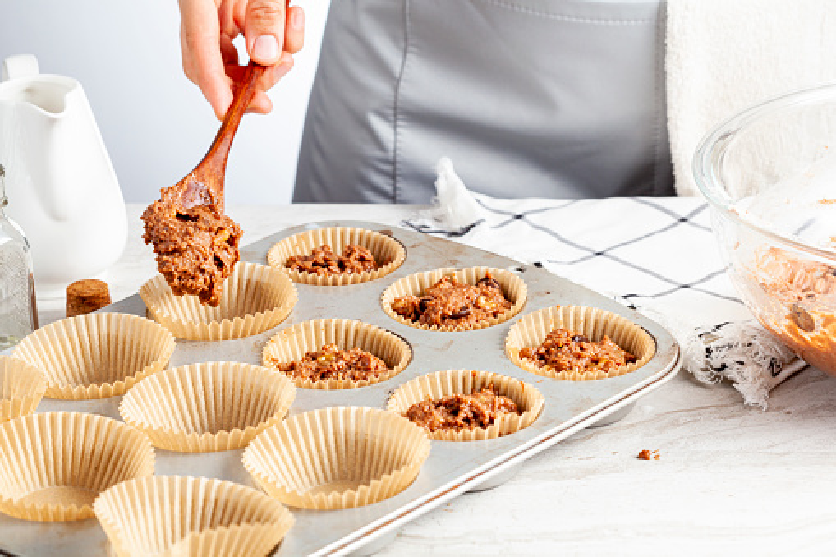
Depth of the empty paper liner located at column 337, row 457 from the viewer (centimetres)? 59.7
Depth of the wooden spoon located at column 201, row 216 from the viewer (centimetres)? 65.7
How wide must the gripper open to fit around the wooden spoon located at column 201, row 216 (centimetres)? 3.8
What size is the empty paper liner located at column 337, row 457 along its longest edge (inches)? 2.8
